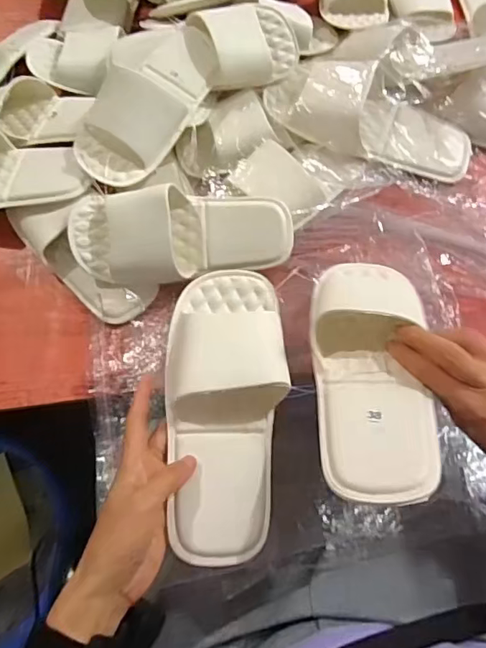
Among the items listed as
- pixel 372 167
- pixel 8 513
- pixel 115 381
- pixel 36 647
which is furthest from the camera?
pixel 8 513

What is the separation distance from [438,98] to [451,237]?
0.579ft

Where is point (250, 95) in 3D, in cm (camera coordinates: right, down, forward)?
(0.9, -29.4, 61.0)

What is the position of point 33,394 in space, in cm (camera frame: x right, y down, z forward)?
(-21.4, 6.8, 55.1)

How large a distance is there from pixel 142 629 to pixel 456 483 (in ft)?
0.950

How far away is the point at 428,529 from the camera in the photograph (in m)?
0.471

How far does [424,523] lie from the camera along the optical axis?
474 mm

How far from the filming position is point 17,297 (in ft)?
1.917

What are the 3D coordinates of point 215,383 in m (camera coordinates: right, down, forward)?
(-0.022, 0.047, 0.442)

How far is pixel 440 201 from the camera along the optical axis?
0.585 meters

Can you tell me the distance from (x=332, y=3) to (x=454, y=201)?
1.133 ft

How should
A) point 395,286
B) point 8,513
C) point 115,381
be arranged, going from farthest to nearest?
1. point 8,513
2. point 115,381
3. point 395,286

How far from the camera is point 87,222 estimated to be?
1.803 feet

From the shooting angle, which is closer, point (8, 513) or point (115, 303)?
point (115, 303)

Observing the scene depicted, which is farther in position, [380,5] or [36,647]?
[380,5]

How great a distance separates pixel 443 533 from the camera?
46.8 centimetres

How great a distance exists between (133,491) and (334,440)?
15.5cm

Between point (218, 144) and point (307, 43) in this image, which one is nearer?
point (218, 144)

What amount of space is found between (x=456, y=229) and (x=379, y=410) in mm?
301

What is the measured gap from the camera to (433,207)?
1.924 feet

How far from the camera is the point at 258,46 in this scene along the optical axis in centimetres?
56.9

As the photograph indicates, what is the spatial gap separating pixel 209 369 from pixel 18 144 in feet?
1.293

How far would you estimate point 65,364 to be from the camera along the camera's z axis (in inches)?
22.12
